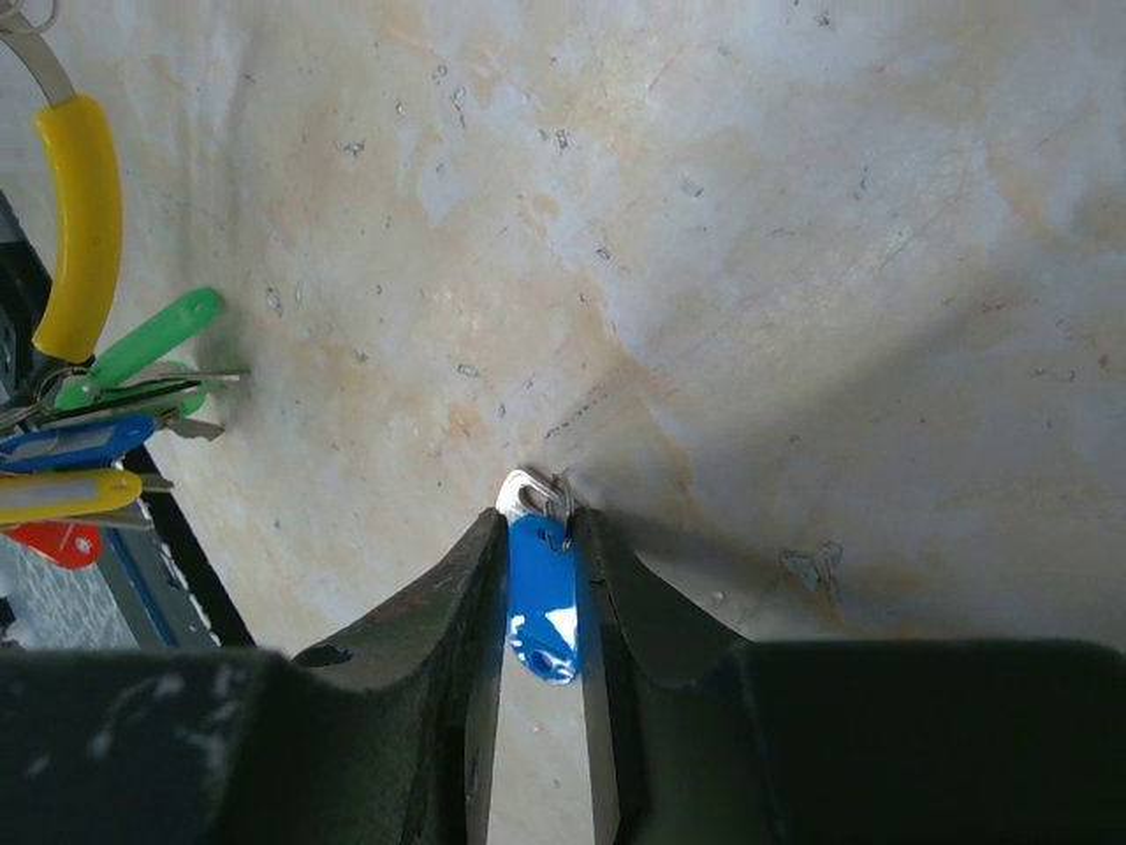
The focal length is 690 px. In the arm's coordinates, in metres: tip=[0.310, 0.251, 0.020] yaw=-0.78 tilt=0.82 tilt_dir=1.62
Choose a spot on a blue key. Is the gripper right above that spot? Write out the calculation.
Blue key: pixel (541, 567)
Going straight down, the gripper lands at: (550, 518)
Error right in the picture ≈ -0.001 m
Error up in the picture ≈ -0.012 m
Picture right, in the arm's axes = (cos(yaw), sin(yaw)) = (cos(-0.78), sin(-0.78)) = (0.711, -0.703)
Picture up, in the arm's axes = (-sin(yaw), cos(yaw)) = (0.703, 0.711)
Move = error right * picture right + error up * picture up = -0.001 * (0.711, -0.703) + (-0.012) * (0.703, 0.711) = (-0.009, -0.008) m
Target = tip + move = (0.310, 0.251) + (-0.009, -0.008) = (0.301, 0.243) m
Length of the move = sqrt((-0.009)^2 + (-0.008)^2) = 0.012 m
Lined up (within 0.02 m)? 0.012 < 0.02, so yes
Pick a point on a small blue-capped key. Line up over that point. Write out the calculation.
Small blue-capped key: pixel (95, 444)
Going straight down, the gripper lands at: (550, 518)
Error right in the picture ≈ -0.151 m
Error up in the picture ≈ -0.010 m, ignoring height (the point only appears above the landing spot because of the viewpoint)
Picture right, in the arm's axes = (cos(yaw), sin(yaw)) = (cos(-0.78), sin(-0.78)) = (0.711, -0.703)
Picture up, in the arm's axes = (-sin(yaw), cos(yaw)) = (0.703, 0.711)
Move = error right * picture right + error up * picture up = -0.151 * (0.711, -0.703) + (-0.010) * (0.703, 0.711) = (-0.114, 0.099) m
Target = tip + move = (0.310, 0.251) + (-0.114, 0.099) = (0.196, 0.350) m
Length of the move = sqrt((-0.114)^2 + 0.099^2) = 0.151 m
Lined up already (within 0.02 m)? 0.151 >= 0.02, so no
